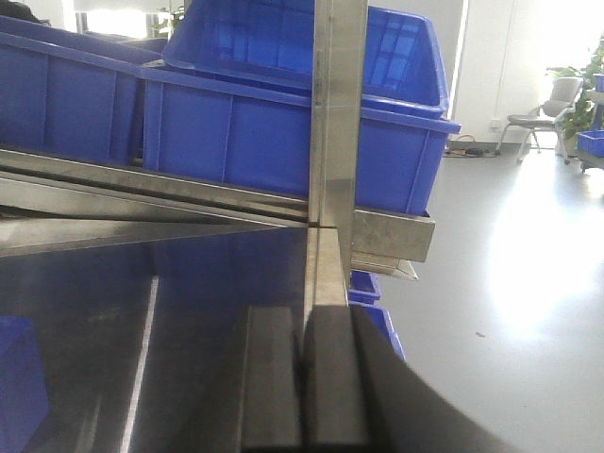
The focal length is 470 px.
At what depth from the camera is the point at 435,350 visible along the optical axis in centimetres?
152.4

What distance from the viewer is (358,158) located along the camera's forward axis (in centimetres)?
65.4

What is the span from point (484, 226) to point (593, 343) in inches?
45.36

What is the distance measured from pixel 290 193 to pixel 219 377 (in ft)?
2.06

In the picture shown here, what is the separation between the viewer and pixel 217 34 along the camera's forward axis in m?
0.90

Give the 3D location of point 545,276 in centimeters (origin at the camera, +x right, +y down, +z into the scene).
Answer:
(109.9, 29.1, 210.2)

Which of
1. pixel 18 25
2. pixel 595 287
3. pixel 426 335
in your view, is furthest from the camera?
pixel 595 287

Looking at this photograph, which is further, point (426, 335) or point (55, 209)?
point (426, 335)

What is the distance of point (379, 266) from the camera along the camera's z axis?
73.5 cm

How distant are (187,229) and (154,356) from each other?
0.28m

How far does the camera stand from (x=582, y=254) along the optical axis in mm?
2331

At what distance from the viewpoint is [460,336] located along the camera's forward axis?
1.61m

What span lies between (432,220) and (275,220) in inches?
9.48

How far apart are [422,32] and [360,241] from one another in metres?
0.45

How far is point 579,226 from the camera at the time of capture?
2.74 metres

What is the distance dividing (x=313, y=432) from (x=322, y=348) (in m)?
0.02

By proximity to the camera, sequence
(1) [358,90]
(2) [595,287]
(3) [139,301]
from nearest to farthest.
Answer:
(3) [139,301]
(1) [358,90]
(2) [595,287]

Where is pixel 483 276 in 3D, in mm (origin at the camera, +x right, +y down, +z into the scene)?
(811, 287, 2073)

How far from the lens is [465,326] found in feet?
5.49

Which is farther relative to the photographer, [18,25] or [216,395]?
[18,25]

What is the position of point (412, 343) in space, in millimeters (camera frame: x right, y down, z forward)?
(378, 443, 1570)

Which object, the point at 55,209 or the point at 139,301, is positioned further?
the point at 55,209

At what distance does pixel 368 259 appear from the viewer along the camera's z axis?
2.391 ft
